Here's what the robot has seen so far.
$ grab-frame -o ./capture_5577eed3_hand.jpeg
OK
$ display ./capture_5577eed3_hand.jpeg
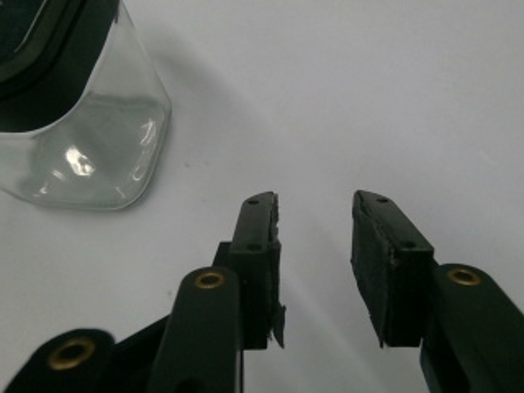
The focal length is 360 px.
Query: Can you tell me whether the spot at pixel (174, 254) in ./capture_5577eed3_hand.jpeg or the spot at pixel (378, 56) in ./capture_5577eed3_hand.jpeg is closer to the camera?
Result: spot at pixel (174, 254) in ./capture_5577eed3_hand.jpeg
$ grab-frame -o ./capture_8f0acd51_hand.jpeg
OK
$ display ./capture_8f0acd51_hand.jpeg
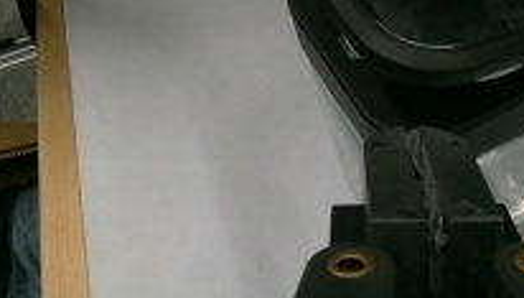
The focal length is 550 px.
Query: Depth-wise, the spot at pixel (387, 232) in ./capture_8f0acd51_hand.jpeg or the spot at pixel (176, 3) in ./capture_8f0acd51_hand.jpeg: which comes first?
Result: spot at pixel (387, 232) in ./capture_8f0acd51_hand.jpeg
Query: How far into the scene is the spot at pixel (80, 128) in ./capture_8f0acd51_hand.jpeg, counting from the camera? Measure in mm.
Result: 257
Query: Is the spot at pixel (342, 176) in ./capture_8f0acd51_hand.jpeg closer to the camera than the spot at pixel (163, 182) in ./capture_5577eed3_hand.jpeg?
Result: no
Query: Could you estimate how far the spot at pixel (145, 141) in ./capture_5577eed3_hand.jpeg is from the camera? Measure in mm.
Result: 188
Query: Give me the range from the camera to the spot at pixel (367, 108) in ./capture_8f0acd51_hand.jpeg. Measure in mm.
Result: 108
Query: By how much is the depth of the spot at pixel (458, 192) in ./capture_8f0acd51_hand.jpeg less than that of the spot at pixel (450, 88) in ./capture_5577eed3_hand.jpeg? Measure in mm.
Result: 113
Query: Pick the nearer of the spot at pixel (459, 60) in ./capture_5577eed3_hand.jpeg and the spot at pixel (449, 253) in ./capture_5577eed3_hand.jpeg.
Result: spot at pixel (449, 253) in ./capture_5577eed3_hand.jpeg
